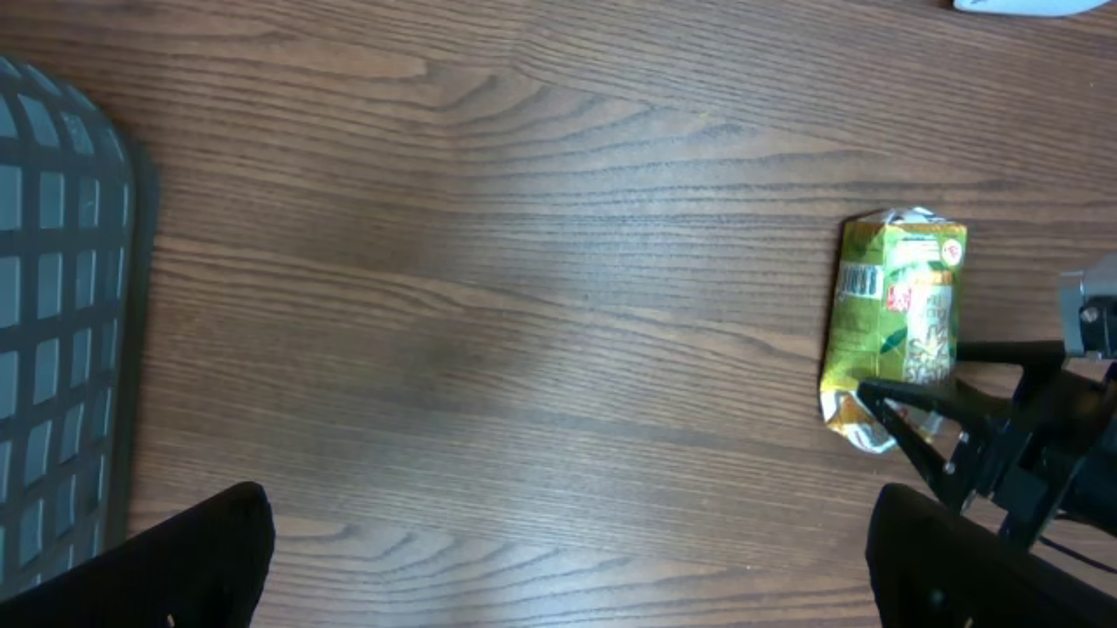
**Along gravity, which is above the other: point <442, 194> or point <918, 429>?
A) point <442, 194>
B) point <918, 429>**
B

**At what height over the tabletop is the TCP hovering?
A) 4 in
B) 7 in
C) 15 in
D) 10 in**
D

